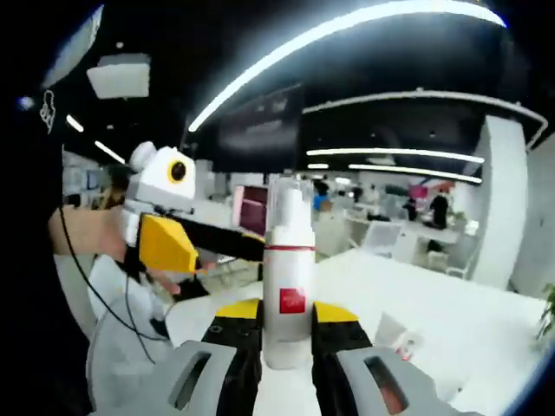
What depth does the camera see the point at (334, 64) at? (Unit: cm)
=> Roughly 181.2 centimeters
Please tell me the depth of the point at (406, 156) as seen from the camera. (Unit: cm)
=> Roughly 393.1 centimeters
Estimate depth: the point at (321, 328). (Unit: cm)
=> Roughly 7.7 centimeters
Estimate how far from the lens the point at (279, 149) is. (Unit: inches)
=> Roughly 24.1 inches
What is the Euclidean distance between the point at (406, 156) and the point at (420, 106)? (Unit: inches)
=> Roughly 77.7 inches
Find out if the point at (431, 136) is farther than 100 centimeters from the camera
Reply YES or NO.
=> YES
